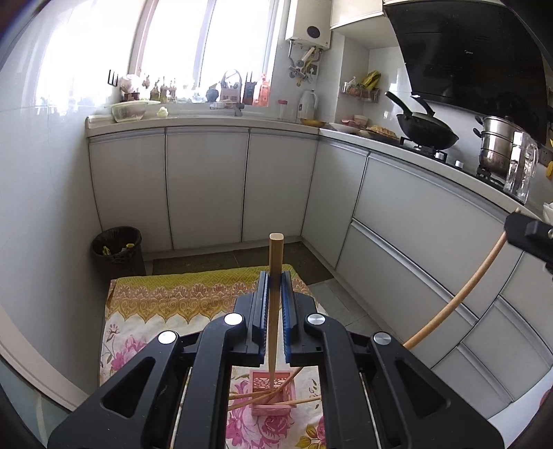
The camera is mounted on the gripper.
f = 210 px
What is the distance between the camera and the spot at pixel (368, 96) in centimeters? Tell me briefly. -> Looks like 122.5 cm.
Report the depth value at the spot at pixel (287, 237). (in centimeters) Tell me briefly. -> Estimated at 139.0 cm.
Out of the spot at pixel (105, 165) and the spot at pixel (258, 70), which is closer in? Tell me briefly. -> the spot at pixel (105, 165)
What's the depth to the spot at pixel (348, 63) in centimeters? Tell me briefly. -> 115.7 cm, roughly.
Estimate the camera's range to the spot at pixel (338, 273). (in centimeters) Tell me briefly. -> About 109.1 cm from the camera.
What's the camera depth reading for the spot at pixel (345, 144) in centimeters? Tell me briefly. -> Somewhere near 93.9 cm.
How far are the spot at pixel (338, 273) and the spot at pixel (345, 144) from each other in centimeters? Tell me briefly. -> The distance is about 66.4 cm.
